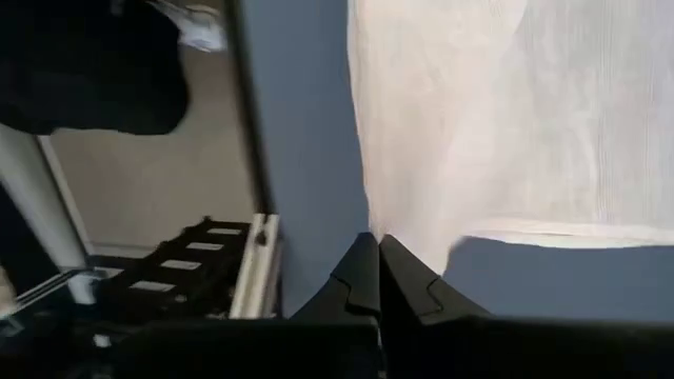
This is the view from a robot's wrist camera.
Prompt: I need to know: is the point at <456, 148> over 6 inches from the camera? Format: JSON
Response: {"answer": true}

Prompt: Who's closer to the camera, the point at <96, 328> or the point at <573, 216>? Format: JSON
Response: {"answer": "point at <573, 216>"}

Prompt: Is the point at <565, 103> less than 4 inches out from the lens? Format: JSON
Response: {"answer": false}

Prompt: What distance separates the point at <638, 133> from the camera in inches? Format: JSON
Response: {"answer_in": 6.7}

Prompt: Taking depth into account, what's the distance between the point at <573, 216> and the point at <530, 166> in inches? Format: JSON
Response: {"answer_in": 1.6}

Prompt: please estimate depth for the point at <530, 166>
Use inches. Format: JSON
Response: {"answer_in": 7.4}

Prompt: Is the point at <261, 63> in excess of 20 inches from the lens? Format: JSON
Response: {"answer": false}

